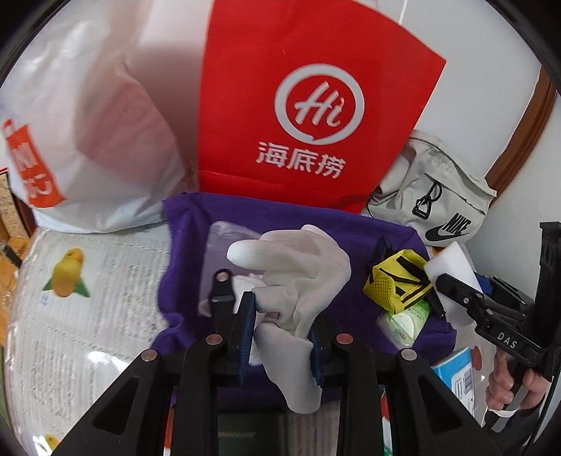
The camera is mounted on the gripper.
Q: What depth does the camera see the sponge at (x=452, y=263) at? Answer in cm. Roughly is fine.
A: 16 cm
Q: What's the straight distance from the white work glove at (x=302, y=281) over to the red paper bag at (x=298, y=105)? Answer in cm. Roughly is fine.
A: 15 cm
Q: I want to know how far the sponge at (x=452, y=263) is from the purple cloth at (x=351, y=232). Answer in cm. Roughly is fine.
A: 15 cm
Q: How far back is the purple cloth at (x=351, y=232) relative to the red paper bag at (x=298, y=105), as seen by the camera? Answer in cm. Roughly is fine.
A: 12 cm
